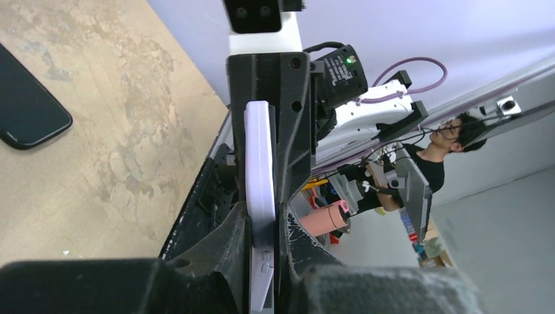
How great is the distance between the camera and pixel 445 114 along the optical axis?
75.3 centimetres

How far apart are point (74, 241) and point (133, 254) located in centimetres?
7.1

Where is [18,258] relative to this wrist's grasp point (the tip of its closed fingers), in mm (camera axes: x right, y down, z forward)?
(-228, 64, 102)

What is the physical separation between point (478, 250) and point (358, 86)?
326.5 centimetres

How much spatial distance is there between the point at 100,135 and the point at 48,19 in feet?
0.566

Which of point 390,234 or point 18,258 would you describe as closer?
point 18,258

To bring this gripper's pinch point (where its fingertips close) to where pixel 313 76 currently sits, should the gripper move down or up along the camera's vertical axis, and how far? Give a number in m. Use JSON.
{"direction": "up", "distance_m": 0.094}

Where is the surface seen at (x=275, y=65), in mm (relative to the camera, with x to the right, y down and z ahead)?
(-5, -72, 214)

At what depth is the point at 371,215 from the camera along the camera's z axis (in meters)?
3.123

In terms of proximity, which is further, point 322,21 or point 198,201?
point 322,21

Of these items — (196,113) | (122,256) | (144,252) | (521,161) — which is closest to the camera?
(122,256)

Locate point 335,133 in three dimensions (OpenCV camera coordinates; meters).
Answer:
(0.093, -0.046, 0.489)

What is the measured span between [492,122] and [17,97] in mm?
972

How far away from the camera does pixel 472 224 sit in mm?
2943

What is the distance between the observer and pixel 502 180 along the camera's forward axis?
3.017 metres

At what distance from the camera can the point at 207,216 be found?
498mm

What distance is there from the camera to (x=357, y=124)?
45.6 cm

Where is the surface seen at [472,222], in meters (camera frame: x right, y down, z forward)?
(2.029, 0.662, 2.956)

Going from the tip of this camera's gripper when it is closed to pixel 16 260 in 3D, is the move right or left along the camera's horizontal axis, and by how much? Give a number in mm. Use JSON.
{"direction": "left", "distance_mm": 229}

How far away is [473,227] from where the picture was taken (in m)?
2.925

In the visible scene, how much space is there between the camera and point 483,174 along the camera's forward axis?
2.991 metres

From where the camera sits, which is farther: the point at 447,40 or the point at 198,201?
the point at 447,40

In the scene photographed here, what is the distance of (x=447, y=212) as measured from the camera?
3.139 meters

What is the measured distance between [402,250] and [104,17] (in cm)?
297.7

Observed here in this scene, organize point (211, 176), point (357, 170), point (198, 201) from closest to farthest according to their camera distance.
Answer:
point (198, 201)
point (211, 176)
point (357, 170)

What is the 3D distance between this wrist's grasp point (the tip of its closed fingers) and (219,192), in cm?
41.3

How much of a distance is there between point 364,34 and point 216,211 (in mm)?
524
